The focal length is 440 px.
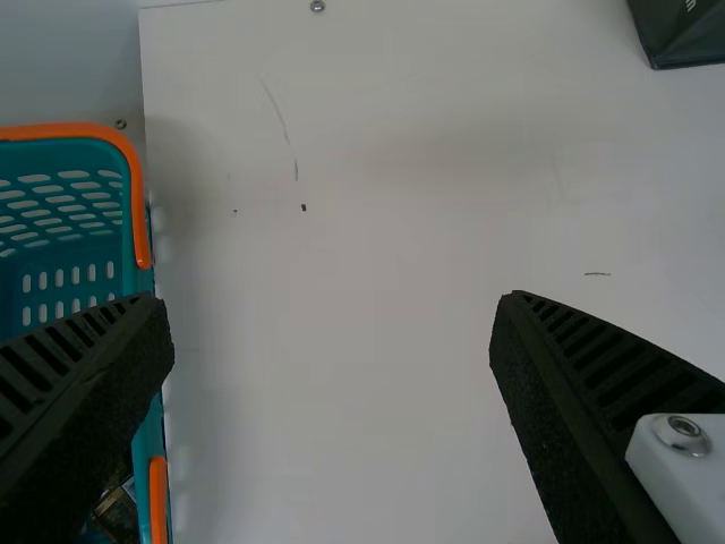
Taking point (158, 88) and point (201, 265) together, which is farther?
point (158, 88)

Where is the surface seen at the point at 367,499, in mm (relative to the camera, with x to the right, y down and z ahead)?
(4, 174, 326)

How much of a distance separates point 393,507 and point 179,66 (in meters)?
0.422

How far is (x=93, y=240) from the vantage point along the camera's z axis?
1.630 ft

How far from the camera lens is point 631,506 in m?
0.060

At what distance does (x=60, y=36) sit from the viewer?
433 millimetres

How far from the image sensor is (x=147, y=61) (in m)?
0.410

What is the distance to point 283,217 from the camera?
37.8 centimetres

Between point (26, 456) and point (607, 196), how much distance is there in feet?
1.418

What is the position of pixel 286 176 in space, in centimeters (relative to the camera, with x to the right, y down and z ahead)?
(-6.7, -7.8, 38.7)

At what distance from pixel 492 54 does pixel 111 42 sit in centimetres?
38.4

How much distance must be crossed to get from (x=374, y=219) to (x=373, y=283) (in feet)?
0.185

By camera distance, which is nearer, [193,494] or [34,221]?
[193,494]

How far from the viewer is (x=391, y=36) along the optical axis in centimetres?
42.6

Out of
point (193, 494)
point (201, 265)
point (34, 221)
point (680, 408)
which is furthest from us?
point (34, 221)

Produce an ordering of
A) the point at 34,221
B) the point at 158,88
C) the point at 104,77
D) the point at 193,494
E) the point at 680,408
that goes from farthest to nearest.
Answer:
the point at 104,77
the point at 34,221
the point at 158,88
the point at 193,494
the point at 680,408

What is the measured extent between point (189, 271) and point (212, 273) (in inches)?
0.75

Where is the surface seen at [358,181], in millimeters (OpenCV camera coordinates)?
(-4, -73, 388)

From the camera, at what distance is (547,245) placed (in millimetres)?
380

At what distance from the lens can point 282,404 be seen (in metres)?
0.341

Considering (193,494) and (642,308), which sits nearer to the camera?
(193,494)

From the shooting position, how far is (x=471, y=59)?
16.62 inches

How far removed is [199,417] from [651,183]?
434mm
